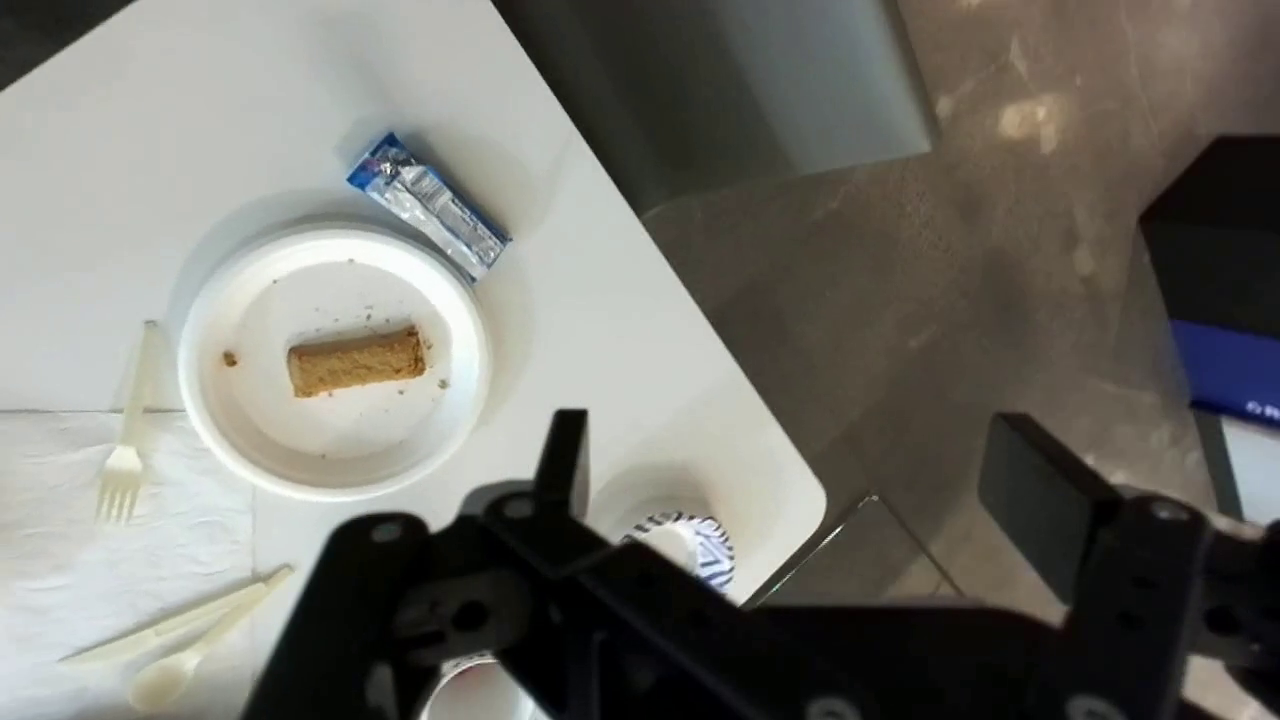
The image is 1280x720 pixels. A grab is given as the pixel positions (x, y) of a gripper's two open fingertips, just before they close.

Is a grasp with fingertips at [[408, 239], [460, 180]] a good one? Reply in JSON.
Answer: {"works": true}

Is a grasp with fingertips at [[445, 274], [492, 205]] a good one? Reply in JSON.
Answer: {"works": true}

